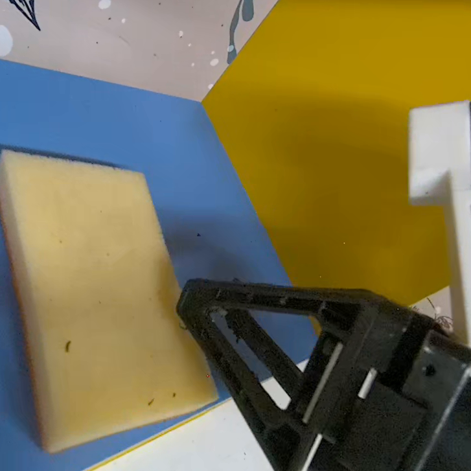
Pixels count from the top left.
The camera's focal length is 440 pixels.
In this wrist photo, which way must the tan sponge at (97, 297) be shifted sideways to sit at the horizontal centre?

right

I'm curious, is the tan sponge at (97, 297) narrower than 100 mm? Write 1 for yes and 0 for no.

1

